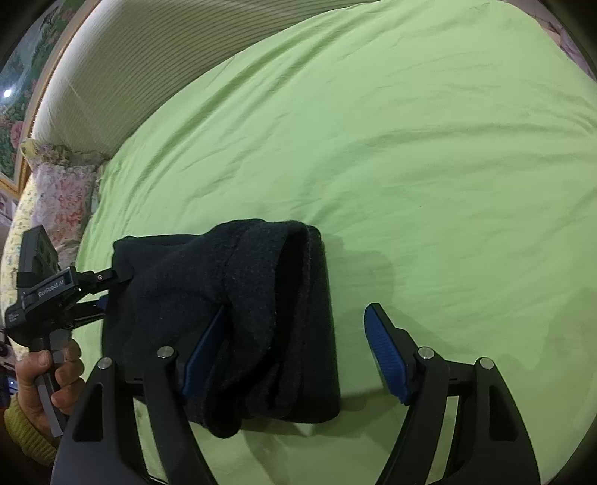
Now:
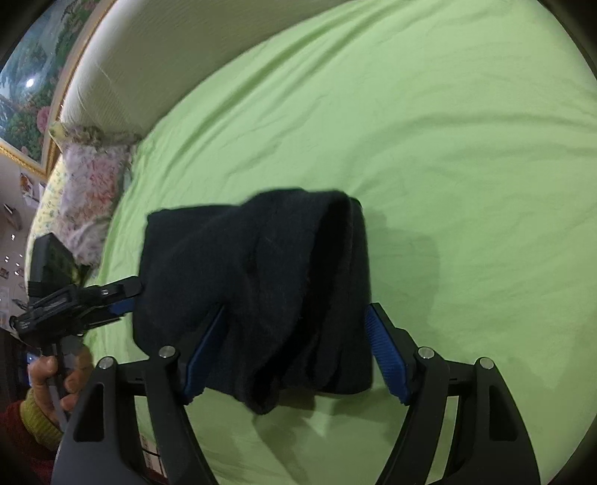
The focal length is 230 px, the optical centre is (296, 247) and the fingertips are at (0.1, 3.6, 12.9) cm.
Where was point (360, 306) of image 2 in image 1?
[321, 334]
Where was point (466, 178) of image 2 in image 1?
[429, 196]
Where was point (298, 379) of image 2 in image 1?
[259, 408]
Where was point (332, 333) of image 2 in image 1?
[294, 363]
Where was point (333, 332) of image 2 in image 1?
[294, 362]
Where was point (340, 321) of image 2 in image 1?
[301, 351]
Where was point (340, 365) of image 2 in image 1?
[303, 394]
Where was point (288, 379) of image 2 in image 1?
[250, 406]
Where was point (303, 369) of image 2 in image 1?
[265, 397]
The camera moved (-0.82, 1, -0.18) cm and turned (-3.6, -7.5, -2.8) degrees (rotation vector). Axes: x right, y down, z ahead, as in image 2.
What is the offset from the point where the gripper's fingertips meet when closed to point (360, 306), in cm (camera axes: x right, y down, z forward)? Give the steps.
Same point in image 1: (321, 334)
Lens distortion: too large to triangulate
Depth by eye ~ 12.9 cm
Right of the camera ~ 3.8 cm
Down from the camera ~ 3.5 cm
From the fingertips = (right, down, depth) - fingertips = (3.8, 3.5, 12.9) - (0.1, 3.6, 12.9) = (3.7, -0.1, 0.0) cm
If I closed now, would that point be between the fingertips? maybe
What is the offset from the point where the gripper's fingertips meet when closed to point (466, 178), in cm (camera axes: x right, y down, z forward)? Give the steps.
Same point in image 1: (429, 196)
Lens distortion: too large to triangulate
Depth by eye ~ 12.4 cm
Right of the camera ~ 12.1 cm
Down from the camera ~ -4.9 cm
From the fingertips = (right, down, depth) - fingertips = (12.1, -4.9, 12.4) - (0.1, 3.6, 12.9) = (12.0, -8.5, -0.5) cm
If I closed now, would that point be between the fingertips? no
